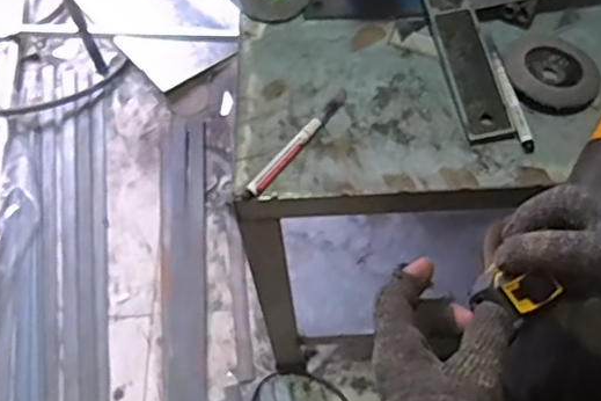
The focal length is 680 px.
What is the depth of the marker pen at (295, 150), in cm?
62.7
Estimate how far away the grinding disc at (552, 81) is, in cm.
67.3
